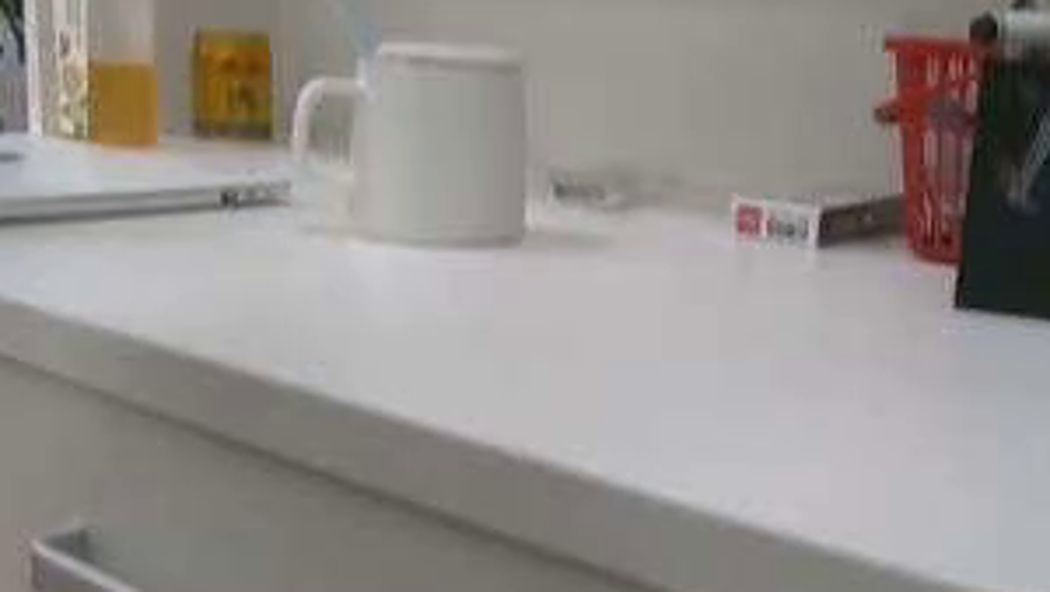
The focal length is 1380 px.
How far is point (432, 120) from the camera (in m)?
0.668
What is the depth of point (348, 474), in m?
0.405
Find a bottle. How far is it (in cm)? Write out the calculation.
Location: (106, 99)
Endpoints: (52, 0), (150, 7)
Size in pixels = sqrt((150 - 52)^2 + (7 - 0)^2) = 98 px
Physical size: about 6.8 cm
Depth = focal length * physical size / size in pixels = 1380 * 6.8 / 98 = 95.8 cm
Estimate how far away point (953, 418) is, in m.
0.420
